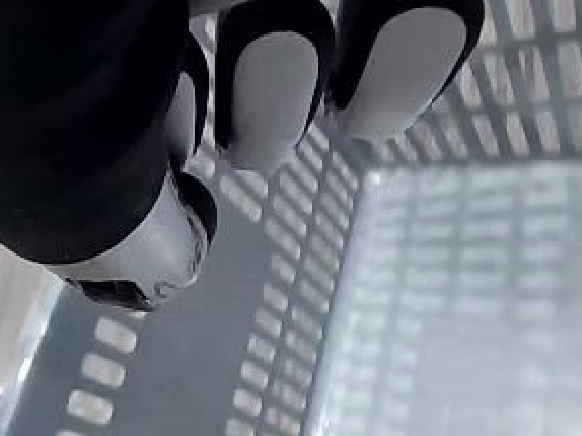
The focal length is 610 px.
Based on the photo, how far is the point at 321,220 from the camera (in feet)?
1.02

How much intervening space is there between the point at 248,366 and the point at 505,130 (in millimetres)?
162

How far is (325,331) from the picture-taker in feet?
1.06

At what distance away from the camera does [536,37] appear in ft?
0.88

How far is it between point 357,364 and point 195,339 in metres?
0.11

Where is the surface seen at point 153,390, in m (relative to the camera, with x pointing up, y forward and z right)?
(-0.061, 0.211, -0.048)

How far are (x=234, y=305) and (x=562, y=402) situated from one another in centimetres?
13.8

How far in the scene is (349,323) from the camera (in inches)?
12.71

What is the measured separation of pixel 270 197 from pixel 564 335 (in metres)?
0.14

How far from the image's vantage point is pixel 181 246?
95mm

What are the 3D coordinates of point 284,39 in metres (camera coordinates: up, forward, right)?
(0.025, 0.090, -0.001)

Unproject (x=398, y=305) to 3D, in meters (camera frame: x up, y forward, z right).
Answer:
(-0.043, 0.318, 0.050)

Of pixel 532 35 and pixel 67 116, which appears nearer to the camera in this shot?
pixel 67 116

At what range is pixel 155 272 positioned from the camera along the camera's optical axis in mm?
96

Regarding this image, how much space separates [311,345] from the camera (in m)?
0.31

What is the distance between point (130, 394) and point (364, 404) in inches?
5.45

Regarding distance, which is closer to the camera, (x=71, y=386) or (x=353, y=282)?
(x=71, y=386)

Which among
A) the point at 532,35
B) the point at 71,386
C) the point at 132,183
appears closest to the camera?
the point at 132,183

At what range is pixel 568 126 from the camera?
0.992 ft

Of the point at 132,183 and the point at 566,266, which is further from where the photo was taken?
the point at 566,266

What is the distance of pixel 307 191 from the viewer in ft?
0.98

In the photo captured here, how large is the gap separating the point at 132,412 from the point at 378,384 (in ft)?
0.46

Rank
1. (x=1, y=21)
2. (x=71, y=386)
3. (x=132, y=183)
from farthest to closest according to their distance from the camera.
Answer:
(x=71, y=386)
(x=132, y=183)
(x=1, y=21)
